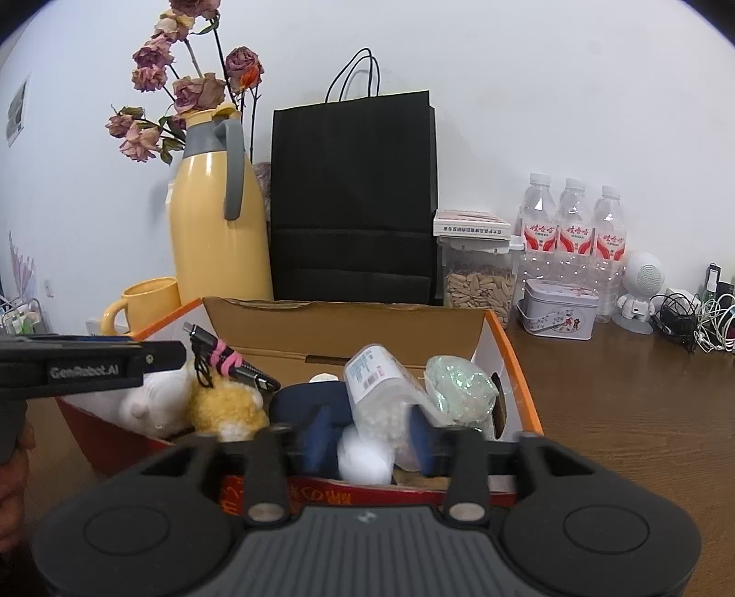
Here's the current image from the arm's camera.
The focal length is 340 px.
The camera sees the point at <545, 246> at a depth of 0.461 m.
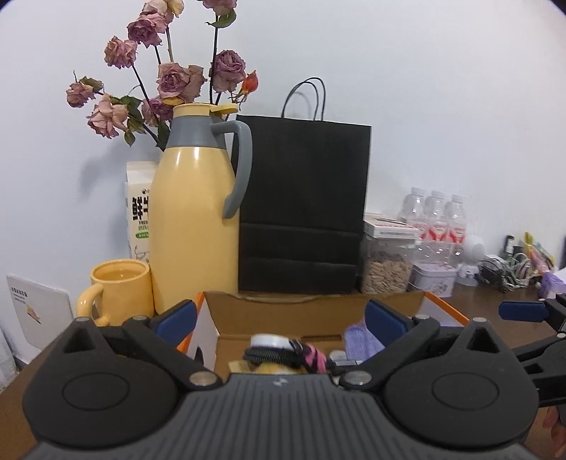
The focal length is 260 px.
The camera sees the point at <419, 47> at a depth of 0.492 m.
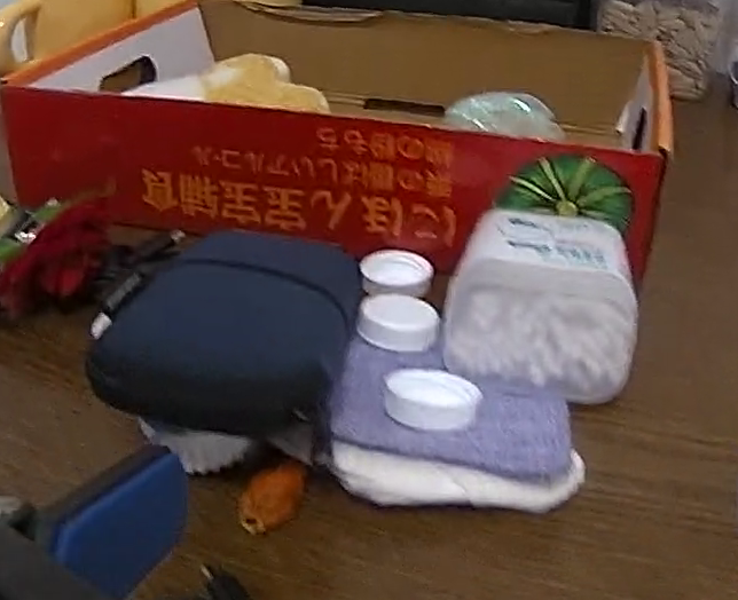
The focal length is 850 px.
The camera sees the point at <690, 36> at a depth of 0.615 m.
